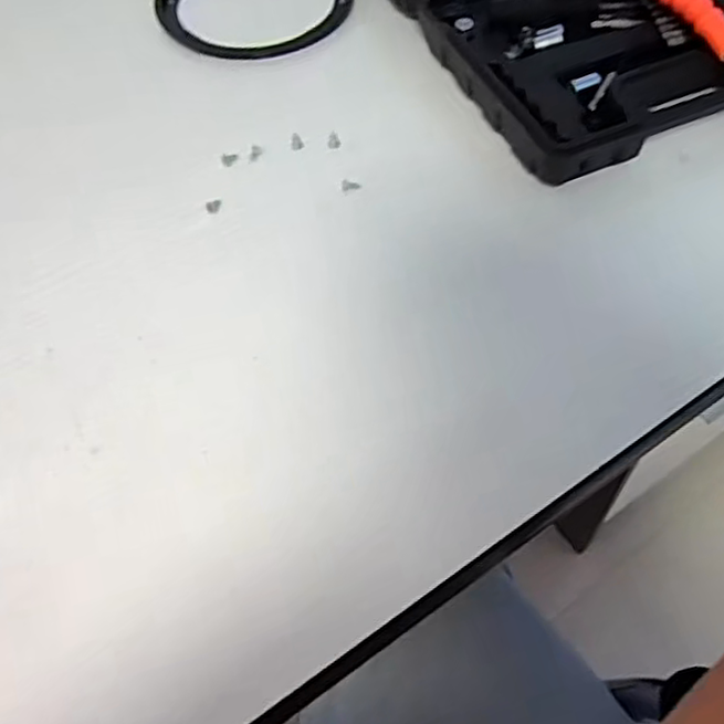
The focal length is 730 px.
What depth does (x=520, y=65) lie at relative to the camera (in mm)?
429

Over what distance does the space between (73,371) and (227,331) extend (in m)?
0.072

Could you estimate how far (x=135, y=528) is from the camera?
1.064 feet

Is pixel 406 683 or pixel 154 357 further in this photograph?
pixel 406 683

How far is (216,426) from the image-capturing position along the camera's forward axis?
0.347 m

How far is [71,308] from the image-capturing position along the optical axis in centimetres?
37.3

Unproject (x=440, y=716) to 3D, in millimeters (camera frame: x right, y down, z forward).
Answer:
(49, 222, 457)

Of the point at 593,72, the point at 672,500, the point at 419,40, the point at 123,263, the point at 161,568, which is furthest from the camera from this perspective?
the point at 672,500

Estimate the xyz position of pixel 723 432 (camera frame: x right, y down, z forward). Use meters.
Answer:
(0.580, 0.114, 1.141)

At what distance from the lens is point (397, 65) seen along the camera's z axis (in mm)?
462

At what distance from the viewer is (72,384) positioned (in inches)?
13.69

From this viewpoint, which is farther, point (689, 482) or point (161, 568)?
point (689, 482)

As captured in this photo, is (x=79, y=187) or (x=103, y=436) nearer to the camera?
(x=103, y=436)

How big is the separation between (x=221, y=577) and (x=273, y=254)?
0.532 ft

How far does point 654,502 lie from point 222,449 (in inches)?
35.22

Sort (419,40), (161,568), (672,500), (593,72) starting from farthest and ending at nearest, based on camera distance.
(672,500) > (419,40) > (593,72) > (161,568)

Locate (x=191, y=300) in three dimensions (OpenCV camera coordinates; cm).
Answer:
(-8.4, -3.1, 37.0)

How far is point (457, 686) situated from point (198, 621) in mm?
214

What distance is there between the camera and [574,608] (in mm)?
998

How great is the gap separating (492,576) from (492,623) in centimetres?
3.0

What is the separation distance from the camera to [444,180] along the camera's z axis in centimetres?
41.5

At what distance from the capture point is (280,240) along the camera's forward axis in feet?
1.280

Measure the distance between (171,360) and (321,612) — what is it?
137 millimetres
